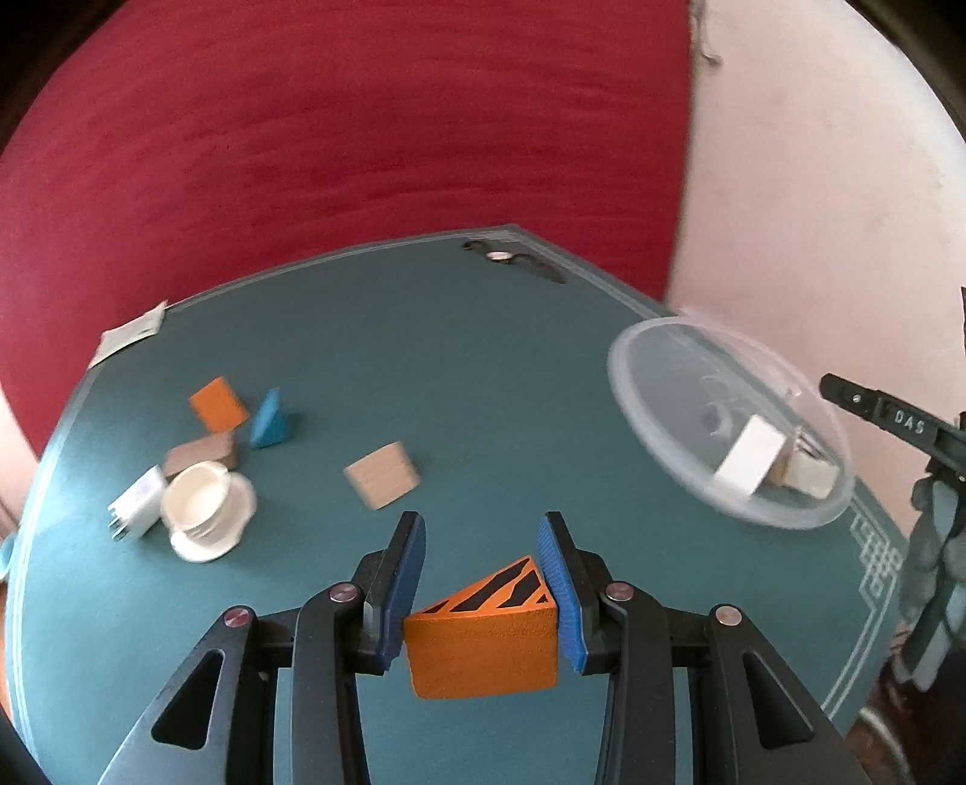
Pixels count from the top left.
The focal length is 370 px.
<question>For a person standing where the camera is and facing the same way, which hand, right or left, is farther from the orange block at (216, 404)? Return JSON.</question>
<answer>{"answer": "right"}</answer>
<question>In a selfie-style mirrored version of this photo, is the orange block at (216, 404) on the left side? Return JSON.</question>
<answer>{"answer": "no"}</answer>
<question>If this photo were rotated a quarter turn counterclockwise, would the brown block at (384, 475) end up above or below the white lid at (689, 383)? Return JSON.</question>
<answer>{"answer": "below"}</answer>
<question>If this photo were flipped horizontally, left to right, would the white lid at (689, 383) be on the right or left side of the brown block at (384, 475)? Return JSON.</question>
<answer>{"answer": "left"}</answer>
